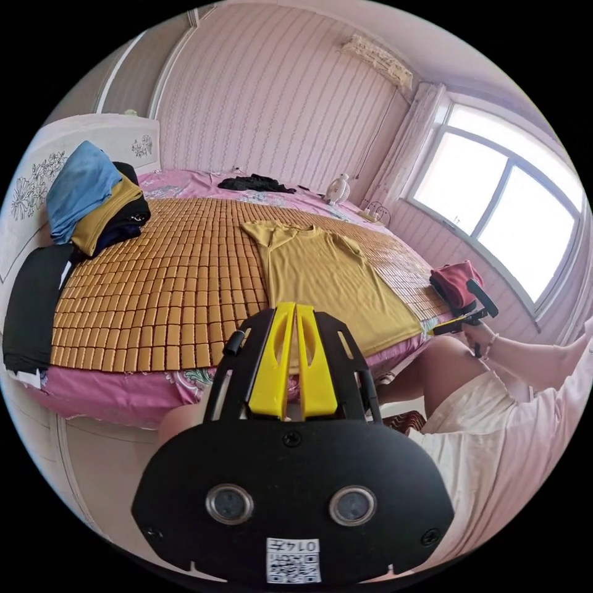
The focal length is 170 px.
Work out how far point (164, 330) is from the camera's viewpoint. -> 28.0 cm
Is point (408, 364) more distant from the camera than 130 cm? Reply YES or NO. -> NO
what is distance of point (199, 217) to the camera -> 64.5 cm
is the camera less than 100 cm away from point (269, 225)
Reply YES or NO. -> YES
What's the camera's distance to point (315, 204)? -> 142.7 cm
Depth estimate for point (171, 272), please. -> 38.1 cm
